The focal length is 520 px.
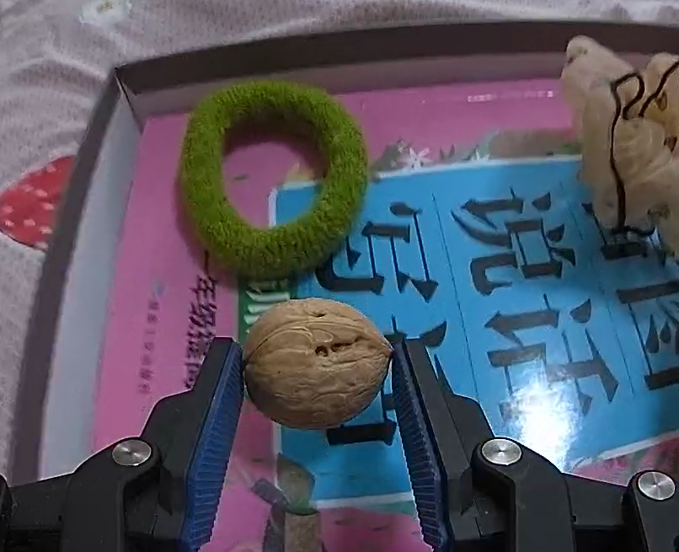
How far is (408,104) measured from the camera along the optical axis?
212mm

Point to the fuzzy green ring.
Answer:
[276, 175]

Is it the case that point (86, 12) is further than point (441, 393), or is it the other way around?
point (86, 12)

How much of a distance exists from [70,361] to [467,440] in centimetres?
12.3

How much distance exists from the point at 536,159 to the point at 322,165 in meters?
0.085

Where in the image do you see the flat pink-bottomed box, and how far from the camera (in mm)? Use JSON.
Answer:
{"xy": [95, 230], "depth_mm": 173}

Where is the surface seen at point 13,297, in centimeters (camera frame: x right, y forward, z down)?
(-12.8, 17.7, 1.1)

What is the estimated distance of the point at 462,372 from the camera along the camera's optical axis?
0.153 m

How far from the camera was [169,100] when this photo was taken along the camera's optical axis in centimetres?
20.9

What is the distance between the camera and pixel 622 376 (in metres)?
0.147

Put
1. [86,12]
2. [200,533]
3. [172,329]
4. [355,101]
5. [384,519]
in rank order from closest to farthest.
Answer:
[200,533] < [384,519] < [172,329] < [355,101] < [86,12]

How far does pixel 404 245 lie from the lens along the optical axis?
0.581 ft

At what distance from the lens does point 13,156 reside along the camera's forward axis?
215 mm

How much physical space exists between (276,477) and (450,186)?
118 mm

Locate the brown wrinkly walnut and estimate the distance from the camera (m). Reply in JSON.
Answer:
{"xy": [316, 362], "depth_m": 0.113}

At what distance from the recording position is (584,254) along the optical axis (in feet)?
0.557

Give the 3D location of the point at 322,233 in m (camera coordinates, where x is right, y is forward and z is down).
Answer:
(-0.005, 0.163, -0.013)

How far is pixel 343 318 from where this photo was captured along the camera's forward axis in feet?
0.396

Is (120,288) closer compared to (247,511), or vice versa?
(247,511)

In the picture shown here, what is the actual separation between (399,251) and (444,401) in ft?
0.278
